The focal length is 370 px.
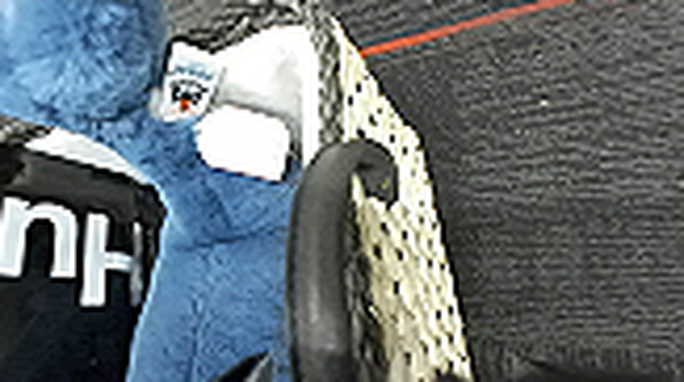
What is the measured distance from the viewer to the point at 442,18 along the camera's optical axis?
322 mm

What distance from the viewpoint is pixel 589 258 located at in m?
0.237

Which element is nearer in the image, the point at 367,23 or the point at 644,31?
the point at 644,31

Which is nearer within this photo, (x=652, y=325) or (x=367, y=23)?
(x=652, y=325)

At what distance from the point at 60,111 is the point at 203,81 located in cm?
6.4

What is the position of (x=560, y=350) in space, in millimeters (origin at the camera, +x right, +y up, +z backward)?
(137, -100, -231)

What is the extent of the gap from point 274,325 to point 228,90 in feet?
0.423

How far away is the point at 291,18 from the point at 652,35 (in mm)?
249

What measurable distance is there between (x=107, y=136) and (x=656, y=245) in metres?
0.315

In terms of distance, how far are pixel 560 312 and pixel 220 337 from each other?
209 millimetres

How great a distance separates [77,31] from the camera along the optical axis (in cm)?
13.5

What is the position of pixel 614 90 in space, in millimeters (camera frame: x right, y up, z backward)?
(185, 68, -253)

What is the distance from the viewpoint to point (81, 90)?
5.90 inches

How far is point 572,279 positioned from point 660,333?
0.050 meters

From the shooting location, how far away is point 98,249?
0.255 meters

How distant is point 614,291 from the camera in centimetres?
22.7

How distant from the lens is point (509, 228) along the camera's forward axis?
10.23 inches

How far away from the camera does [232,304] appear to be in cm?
19.6

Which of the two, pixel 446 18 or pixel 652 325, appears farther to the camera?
pixel 446 18

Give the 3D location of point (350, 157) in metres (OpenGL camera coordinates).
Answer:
(0.003, 0.011, -0.119)

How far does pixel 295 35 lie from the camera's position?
0.163m
